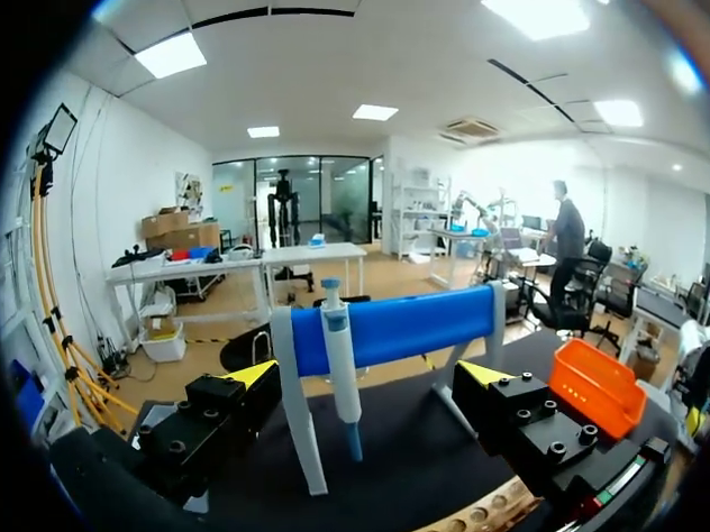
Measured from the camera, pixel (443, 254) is 16.1 feet away.
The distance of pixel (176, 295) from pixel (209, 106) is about 8.5 feet.
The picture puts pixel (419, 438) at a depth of 1.1 feet.
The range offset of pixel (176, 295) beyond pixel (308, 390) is 3.6 feet.
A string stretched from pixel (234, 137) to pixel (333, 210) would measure 9.8 feet.
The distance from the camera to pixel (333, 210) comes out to 19.1 feet.
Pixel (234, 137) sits 12.9 feet from the camera.
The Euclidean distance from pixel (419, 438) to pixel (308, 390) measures 4.1 feet.
